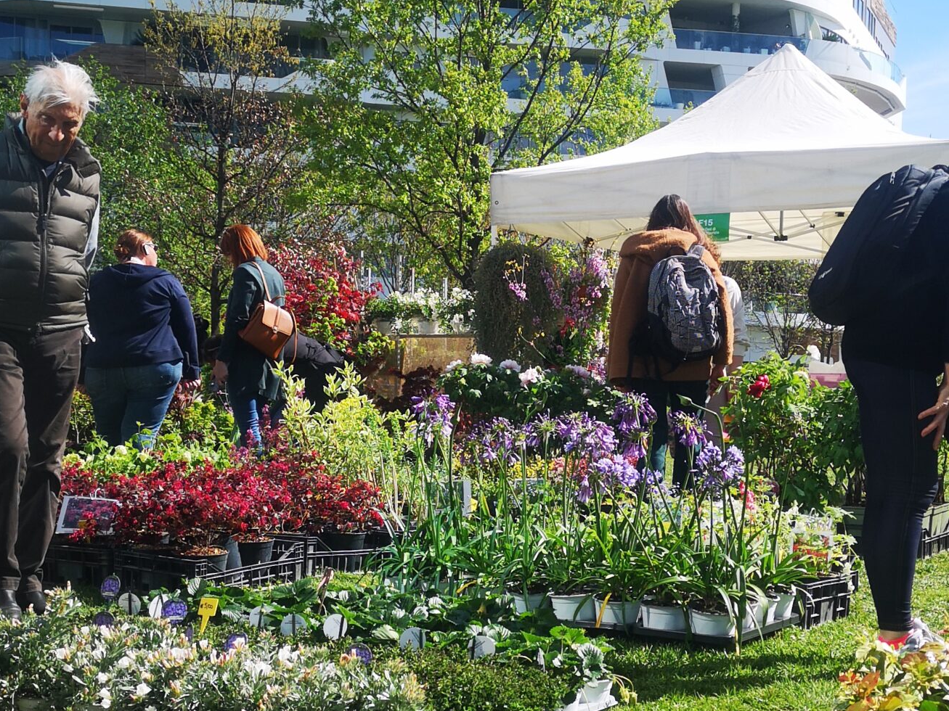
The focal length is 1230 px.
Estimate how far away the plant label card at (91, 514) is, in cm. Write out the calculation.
Endpoints: (57, 517), (115, 517)
True size ≈ 30.1 cm
Size in pixels = 115 - 57 = 58 px
Depth = focal length * true size / size in pixels = 1230 * 30.1 / 58 = 638.3 cm
